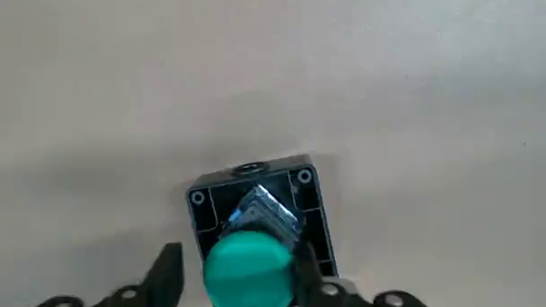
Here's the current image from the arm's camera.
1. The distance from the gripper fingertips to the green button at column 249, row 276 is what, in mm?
Looks like 17mm.
